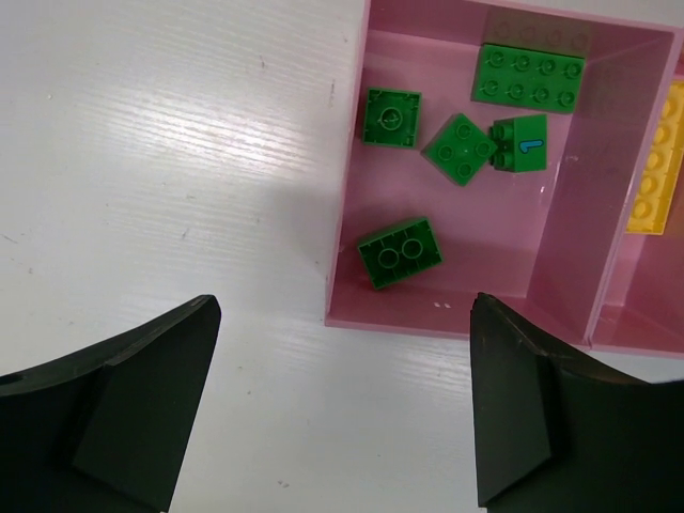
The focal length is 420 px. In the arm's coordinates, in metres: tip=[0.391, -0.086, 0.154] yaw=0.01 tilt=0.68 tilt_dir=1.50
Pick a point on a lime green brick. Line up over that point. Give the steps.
Lime green brick: at (540, 80)
Going straight down, the gripper lands at: (320, 242)
Gap right in the picture ~ 0.131 m
Gap up in the picture ~ 0.103 m
Picture right, in the arm's axes = (cos(yaw), sin(yaw)) = (cos(0.01), sin(0.01)) = (1.000, 0.010)
Picture up, in the arm's axes = (-sin(yaw), cos(yaw)) = (-0.010, 1.000)
Move = gap right * picture right + gap up * picture up = 0.131 * (1.000, 0.010) + 0.103 * (-0.010, 1.000) = (0.130, 0.104) m
Target = tip + move = (0.391, -0.086) + (0.130, 0.104) = (0.521, 0.018) m
Length of the move = sqrt(0.130**2 + 0.104**2) = 0.166 m
Already lined up (within 0.02 m)? 0.166 >= 0.02, so no
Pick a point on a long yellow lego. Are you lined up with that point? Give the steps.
Long yellow lego: at (649, 213)
Going straight down, the gripper lands at: (320, 242)
Gap right in the picture ~ 0.215 m
Gap up in the picture ~ 0.023 m
Picture right, in the arm's axes = (cos(yaw), sin(yaw)) = (cos(0.01), sin(0.01)) = (1.000, 0.010)
Picture up, in the arm's axes = (-sin(yaw), cos(yaw)) = (-0.010, 1.000)
Move = gap right * picture right + gap up * picture up = 0.215 * (1.000, 0.010) + 0.023 * (-0.010, 1.000) = (0.215, 0.025) m
Target = tip + move = (0.391, -0.086) + (0.215, 0.025) = (0.606, -0.061) m
Length of the move = sqrt(0.215**2 + 0.025**2) = 0.216 m
Lined up (within 0.02 m)? 0.216 >= 0.02, so no
